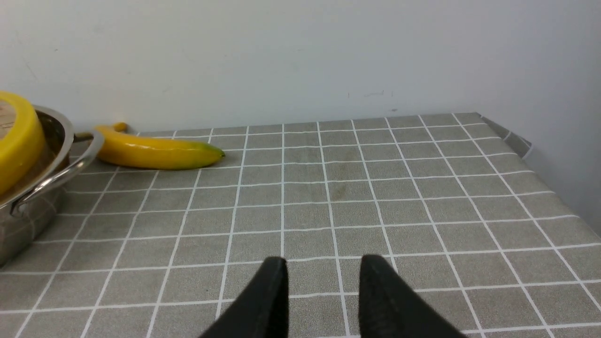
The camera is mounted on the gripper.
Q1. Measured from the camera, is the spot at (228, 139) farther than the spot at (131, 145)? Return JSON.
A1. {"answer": true}

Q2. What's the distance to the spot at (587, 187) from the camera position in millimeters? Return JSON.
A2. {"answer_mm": 674}

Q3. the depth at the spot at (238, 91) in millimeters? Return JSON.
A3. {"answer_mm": 546}

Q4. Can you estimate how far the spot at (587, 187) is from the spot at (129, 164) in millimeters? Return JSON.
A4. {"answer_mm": 669}

